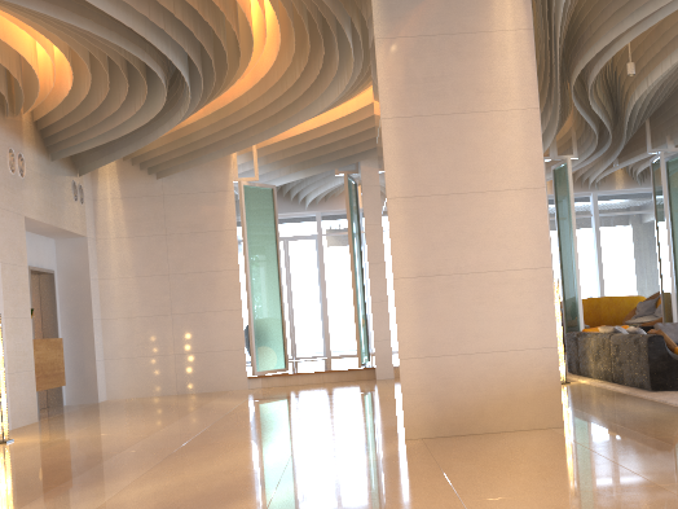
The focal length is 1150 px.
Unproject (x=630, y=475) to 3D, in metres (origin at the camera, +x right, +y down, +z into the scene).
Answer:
(1.56, 1.19, 6.04)

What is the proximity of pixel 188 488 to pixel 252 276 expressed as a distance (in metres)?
12.0

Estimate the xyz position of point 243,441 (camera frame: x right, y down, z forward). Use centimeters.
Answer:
(-81, 159, 982)

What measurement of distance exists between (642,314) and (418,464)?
15.8 meters

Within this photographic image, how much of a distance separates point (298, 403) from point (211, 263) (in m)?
5.19

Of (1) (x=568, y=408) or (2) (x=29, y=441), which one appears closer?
(1) (x=568, y=408)

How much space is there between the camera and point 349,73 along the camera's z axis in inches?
476

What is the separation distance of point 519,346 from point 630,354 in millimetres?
3641

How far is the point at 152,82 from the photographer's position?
533 inches

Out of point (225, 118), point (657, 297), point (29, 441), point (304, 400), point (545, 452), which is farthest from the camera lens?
point (657, 297)

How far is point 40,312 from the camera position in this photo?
58.7ft

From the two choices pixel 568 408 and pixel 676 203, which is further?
pixel 676 203

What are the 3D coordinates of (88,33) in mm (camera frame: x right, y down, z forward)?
(-2155, -1906, 10115)

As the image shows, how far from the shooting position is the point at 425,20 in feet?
29.6

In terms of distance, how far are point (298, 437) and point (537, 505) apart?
4.61m

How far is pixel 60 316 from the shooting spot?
18195 millimetres

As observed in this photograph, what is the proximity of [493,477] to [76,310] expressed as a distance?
503 inches

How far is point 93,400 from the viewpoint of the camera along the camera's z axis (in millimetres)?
18100

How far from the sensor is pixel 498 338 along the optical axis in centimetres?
885

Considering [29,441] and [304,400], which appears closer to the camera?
[29,441]

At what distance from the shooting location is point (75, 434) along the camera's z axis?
39.4 ft

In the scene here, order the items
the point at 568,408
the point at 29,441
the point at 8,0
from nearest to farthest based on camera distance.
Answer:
the point at 8,0 < the point at 568,408 < the point at 29,441

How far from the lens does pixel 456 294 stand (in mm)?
8878
